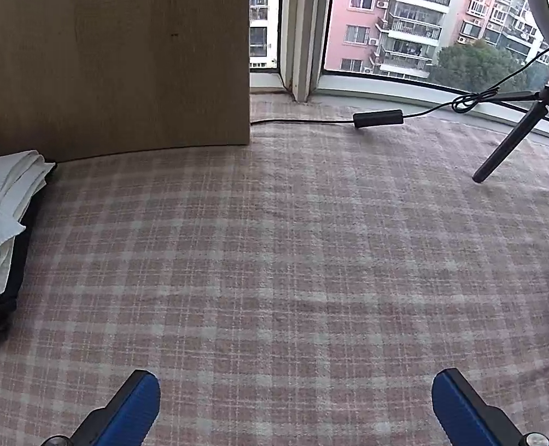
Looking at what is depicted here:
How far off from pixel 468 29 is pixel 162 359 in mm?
624

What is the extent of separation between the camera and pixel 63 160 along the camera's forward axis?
0.421 metres

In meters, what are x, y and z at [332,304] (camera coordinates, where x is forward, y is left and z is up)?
(0.290, -0.051, -0.072)

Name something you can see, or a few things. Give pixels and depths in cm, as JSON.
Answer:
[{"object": "checked blanket", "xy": [302, 259], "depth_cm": 32.0}]

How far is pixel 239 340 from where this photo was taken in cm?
27.0

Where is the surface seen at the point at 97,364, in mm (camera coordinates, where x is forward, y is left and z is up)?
(252, 162, -120)

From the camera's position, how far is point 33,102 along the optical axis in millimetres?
356

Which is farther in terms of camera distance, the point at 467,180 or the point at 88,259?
the point at 467,180

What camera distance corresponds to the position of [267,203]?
1.191ft

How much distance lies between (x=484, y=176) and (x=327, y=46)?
303 millimetres

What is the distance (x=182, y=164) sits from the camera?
1.327 ft

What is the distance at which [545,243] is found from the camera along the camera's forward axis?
338 millimetres

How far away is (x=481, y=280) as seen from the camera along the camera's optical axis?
30.5 cm

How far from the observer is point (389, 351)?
0.262m

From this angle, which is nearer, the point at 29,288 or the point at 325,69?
the point at 29,288

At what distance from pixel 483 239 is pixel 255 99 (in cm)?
37.5

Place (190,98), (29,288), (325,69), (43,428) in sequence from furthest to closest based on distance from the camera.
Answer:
(325,69) > (190,98) > (29,288) > (43,428)

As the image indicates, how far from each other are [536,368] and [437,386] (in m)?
0.271
